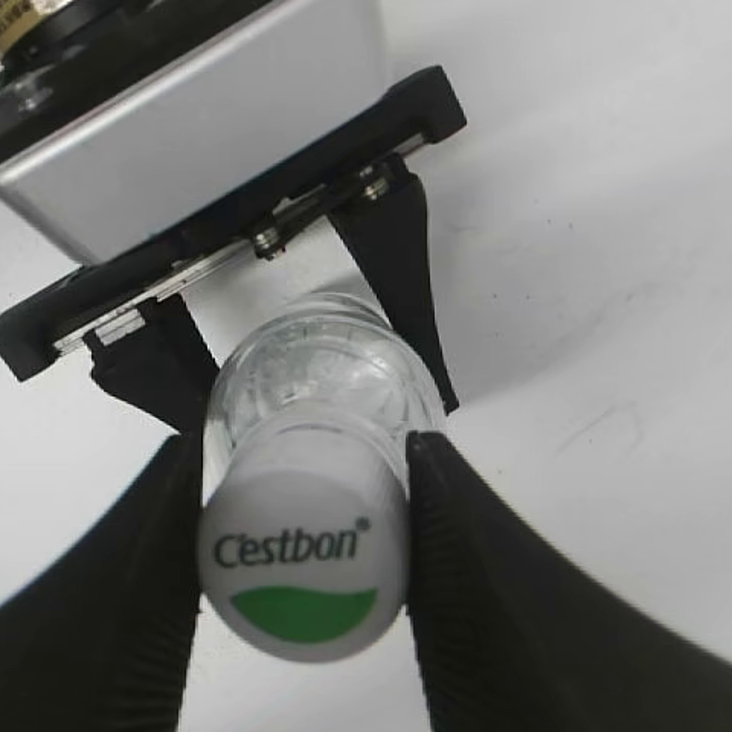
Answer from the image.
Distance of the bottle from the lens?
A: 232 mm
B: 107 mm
B
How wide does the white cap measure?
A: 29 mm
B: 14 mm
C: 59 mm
A
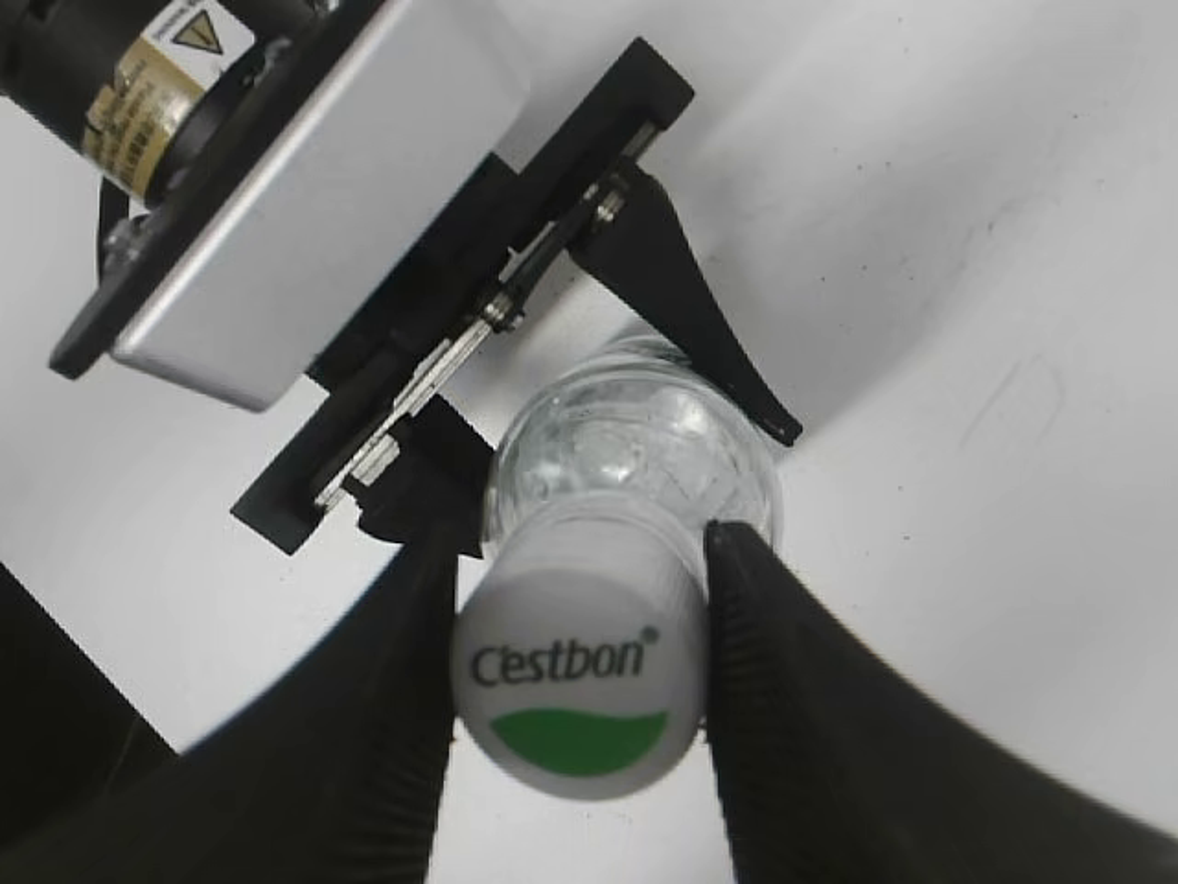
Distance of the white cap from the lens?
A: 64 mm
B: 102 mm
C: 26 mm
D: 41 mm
B
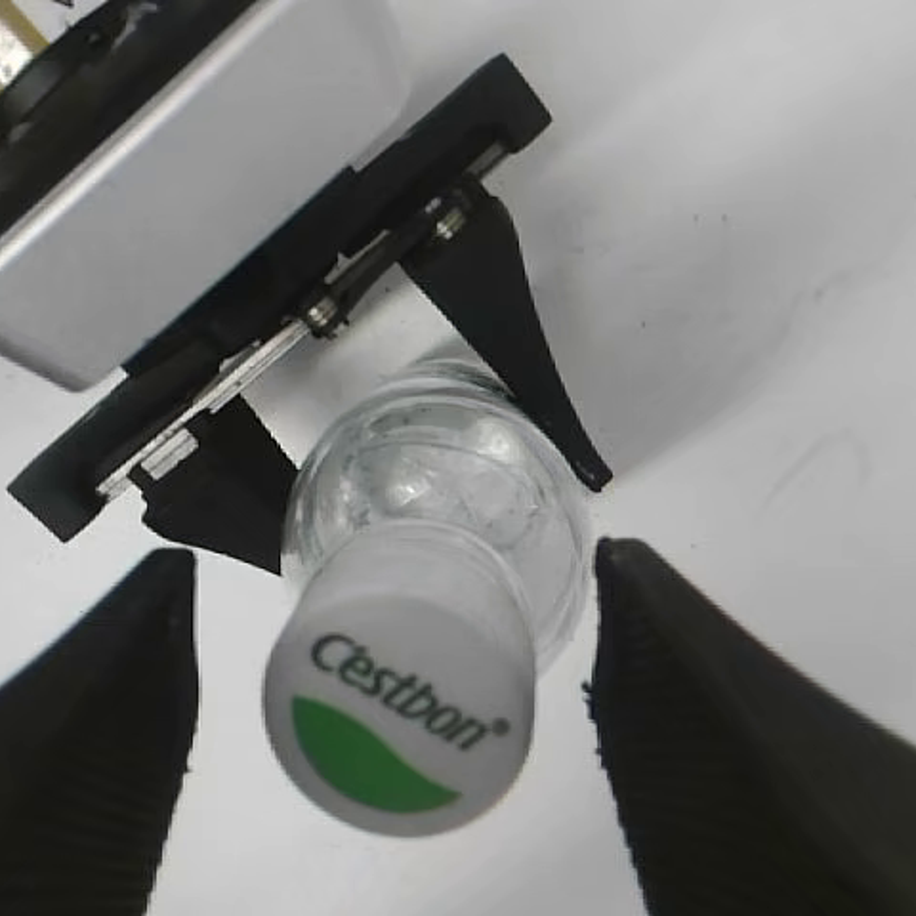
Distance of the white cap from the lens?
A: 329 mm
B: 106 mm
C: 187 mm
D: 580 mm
B
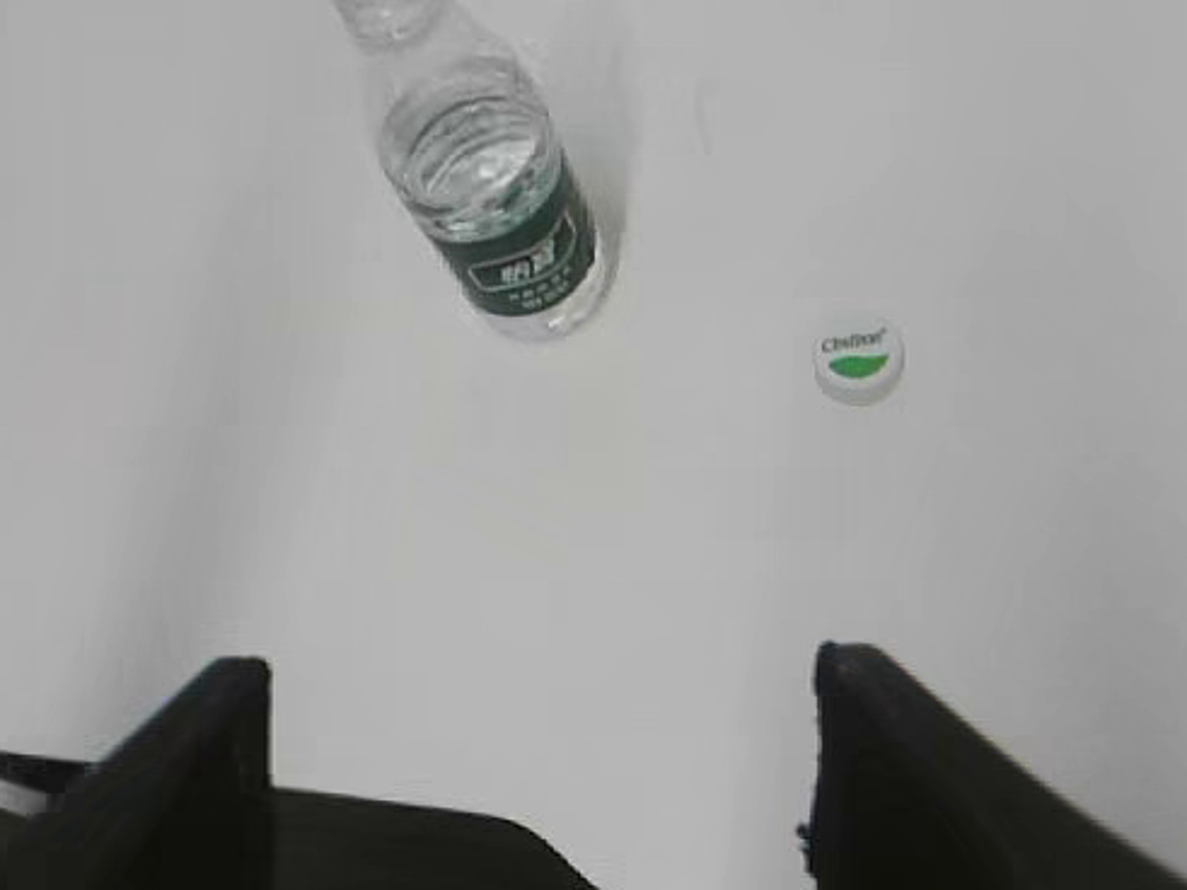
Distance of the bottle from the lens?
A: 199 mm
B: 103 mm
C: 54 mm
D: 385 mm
D
